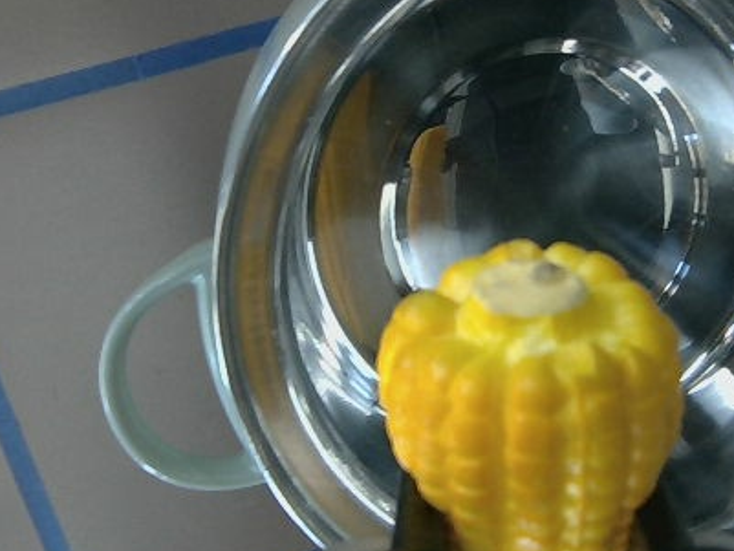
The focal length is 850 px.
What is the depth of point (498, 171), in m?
0.343
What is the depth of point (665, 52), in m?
0.328
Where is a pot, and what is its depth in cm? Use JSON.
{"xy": [630, 46], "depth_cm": 33.2}
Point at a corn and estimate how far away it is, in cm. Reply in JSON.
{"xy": [533, 370], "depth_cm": 12.3}
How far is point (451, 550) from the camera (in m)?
0.134
